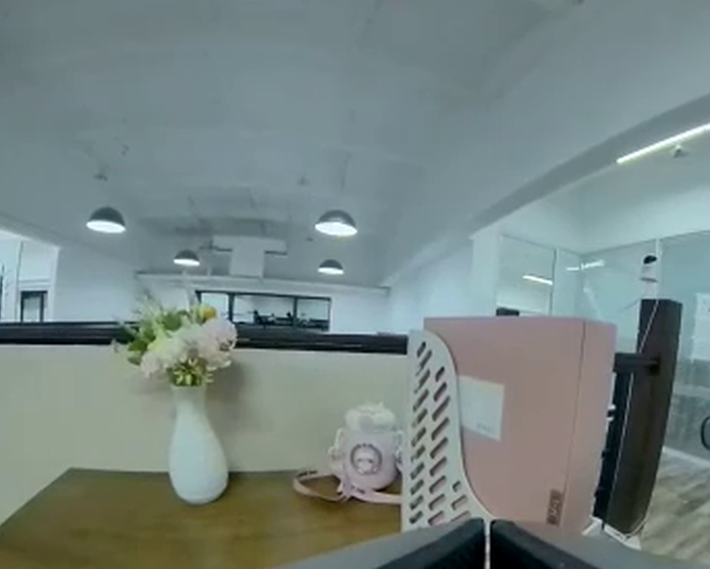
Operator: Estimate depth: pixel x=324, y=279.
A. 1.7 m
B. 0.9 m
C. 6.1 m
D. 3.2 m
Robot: C. 6.1 m
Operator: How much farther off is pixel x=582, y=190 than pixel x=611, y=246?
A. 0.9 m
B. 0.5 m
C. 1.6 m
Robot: B. 0.5 m
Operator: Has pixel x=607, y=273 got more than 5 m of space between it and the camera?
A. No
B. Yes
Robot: A. No
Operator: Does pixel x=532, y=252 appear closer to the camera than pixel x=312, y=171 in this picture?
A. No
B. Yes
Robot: B. Yes
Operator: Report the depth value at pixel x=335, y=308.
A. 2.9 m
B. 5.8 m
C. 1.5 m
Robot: B. 5.8 m
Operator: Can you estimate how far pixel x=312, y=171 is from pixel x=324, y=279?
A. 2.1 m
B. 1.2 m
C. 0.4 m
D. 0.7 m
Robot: A. 2.1 m
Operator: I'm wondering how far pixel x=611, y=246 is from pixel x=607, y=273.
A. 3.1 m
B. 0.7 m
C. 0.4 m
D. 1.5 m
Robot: C. 0.4 m
